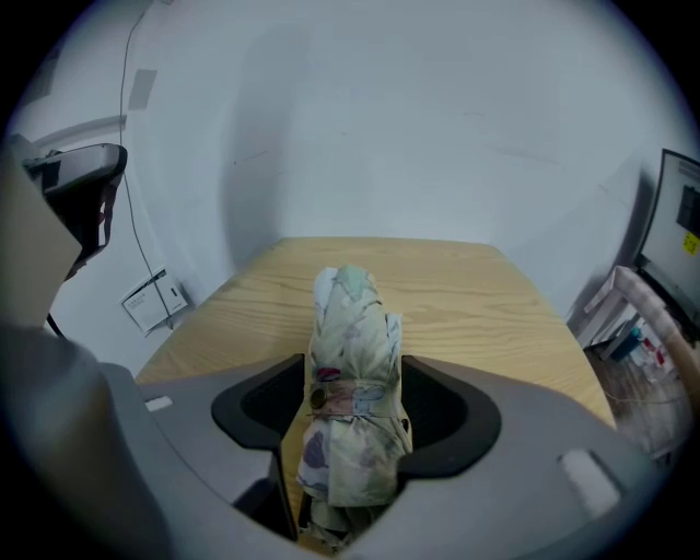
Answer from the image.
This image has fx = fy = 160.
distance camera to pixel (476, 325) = 177 millimetres
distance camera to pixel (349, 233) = 451 millimetres
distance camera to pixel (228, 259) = 580 millimetres
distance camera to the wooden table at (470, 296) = 221 millimetres
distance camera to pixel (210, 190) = 435 millimetres
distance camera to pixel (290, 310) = 224 millimetres
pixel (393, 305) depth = 222 millimetres
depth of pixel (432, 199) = 353 millimetres
